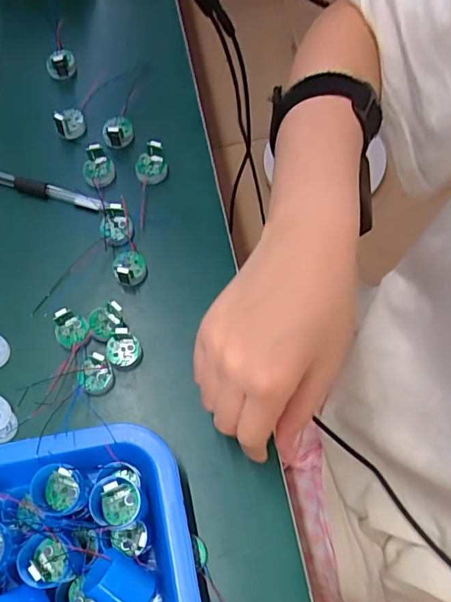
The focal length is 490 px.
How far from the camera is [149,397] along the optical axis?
13.22 inches

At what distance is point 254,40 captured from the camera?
163.4 cm

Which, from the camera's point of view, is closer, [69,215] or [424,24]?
[424,24]

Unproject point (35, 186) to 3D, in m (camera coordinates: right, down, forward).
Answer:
(-0.163, -0.090, 0.420)

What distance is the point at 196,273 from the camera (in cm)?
38.3

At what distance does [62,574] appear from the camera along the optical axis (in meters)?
0.244

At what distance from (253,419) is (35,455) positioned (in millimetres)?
142

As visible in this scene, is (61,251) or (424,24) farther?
(61,251)

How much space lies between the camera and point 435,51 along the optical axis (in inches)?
13.28

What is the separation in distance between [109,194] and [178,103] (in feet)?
0.386

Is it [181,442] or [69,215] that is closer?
[181,442]

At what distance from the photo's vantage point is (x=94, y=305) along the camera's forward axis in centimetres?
36.8

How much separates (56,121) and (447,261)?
332mm

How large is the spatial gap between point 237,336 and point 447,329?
200mm

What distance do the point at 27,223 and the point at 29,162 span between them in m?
0.054

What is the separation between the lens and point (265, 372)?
9.84 inches

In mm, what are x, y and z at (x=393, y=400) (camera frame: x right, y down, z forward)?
(136, 89, 421)

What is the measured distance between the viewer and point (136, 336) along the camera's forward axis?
0.363m

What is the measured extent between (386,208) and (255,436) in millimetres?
422

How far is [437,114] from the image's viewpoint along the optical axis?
0.352 meters

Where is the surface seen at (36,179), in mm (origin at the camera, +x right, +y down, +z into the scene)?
(-161, -96, 420)
